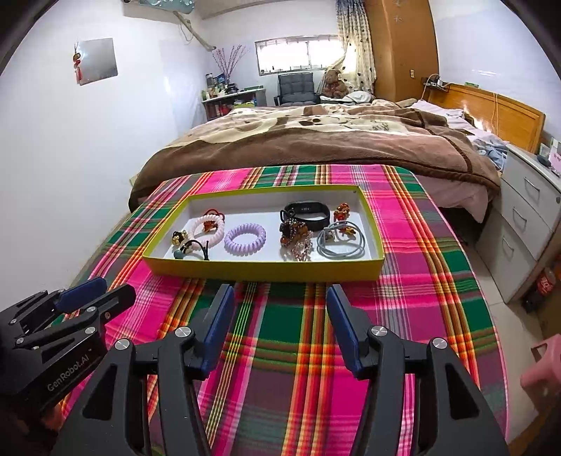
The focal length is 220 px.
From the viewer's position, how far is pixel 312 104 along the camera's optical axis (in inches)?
82.25

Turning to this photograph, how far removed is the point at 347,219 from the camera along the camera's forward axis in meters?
0.291

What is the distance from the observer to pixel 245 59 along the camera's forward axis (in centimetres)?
218.5

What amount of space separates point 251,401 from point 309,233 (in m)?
0.191

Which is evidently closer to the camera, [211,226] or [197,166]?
[211,226]

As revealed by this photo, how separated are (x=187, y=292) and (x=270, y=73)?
10.098 feet

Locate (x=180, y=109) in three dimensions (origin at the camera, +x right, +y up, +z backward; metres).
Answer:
(-1.065, 1.362, -1.861)

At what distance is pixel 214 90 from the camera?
2.272 meters

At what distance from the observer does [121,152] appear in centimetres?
124.1

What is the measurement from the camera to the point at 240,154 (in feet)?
2.538

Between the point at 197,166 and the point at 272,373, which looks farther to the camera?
the point at 197,166

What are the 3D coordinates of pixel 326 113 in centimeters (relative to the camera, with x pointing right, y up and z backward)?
(31.1, 79.7, -122.1)

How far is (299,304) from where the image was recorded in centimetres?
20.0

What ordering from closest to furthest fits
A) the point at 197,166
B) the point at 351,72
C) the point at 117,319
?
the point at 117,319 < the point at 197,166 < the point at 351,72

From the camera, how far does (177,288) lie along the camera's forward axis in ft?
0.759

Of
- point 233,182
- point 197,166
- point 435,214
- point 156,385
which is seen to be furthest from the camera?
point 197,166

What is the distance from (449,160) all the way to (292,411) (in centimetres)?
90.8

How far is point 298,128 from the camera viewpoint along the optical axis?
880 millimetres

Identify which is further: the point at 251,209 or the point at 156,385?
the point at 251,209

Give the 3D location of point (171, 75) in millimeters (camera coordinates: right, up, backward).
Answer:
(-1126, 1680, -1582)

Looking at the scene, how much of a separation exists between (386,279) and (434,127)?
1243mm

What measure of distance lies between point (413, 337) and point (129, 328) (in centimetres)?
29.6

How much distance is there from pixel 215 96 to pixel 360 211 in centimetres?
283.1
